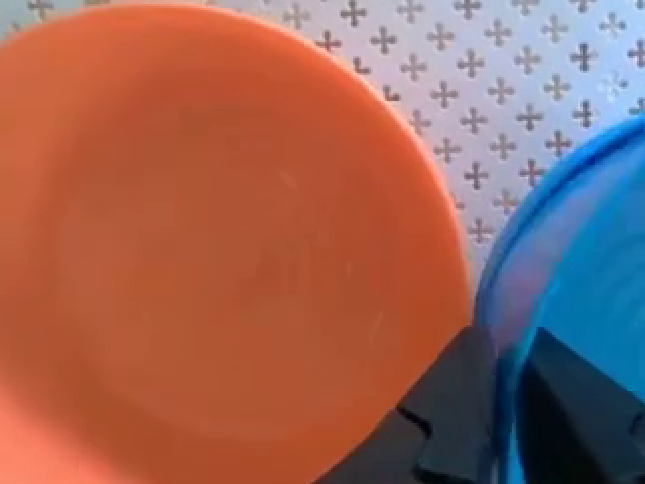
camera range to the spot at [623, 466]: 59 millimeters
Euclidean the spot at [623, 466]–the spot at [19, 255]: 152 millimeters
the spot at [109, 236] to the spot at [438, 53] dist: 98 millimeters
distance from camera to the spot at [19, 255]: 172 millimeters
